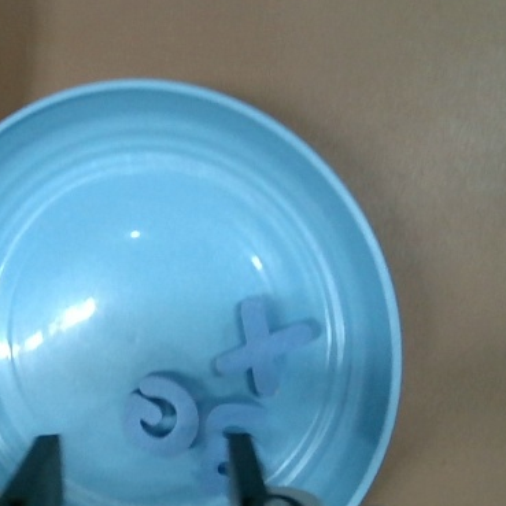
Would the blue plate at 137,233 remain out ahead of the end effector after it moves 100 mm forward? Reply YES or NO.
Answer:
NO.
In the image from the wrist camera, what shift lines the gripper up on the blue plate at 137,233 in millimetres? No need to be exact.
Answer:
6 mm to the left and 65 mm up.
